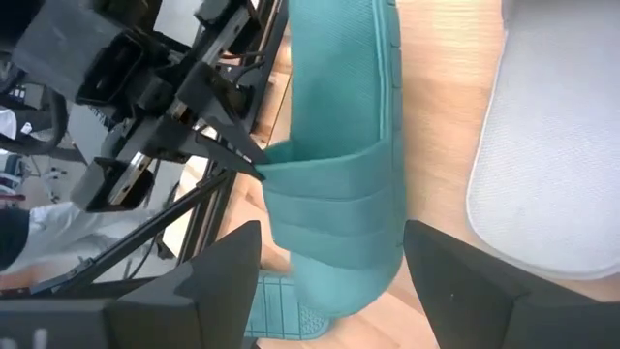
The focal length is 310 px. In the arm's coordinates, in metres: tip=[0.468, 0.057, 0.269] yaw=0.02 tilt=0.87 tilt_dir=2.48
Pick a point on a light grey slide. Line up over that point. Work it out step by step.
Light grey slide: pixel (543, 193)
Spot straight below the gripper: (459, 225)
Gap right in the picture ~ 0.049 m
Gap up in the picture ~ 0.016 m
Picture right, in the arm's axes = (cos(yaw), sin(yaw)) = (cos(0.02), sin(0.02)) = (1.000, 0.020)
Picture up, in the arm's axes = (-sin(yaw), cos(yaw)) = (-0.020, 1.000)
Move = gap right * picture right + gap up * picture up = 0.049 * (1.000, 0.020) + 0.016 * (-0.020, 1.000) = (0.049, 0.017) m
New position = tip + move = (0.468, 0.057) + (0.049, 0.017) = (0.517, 0.074) m
Length of the move = sqrt(0.049**2 + 0.017**2) = 0.052 m
Lined up before moving (within 0.02 m)? 0.052 >= 0.02, so no
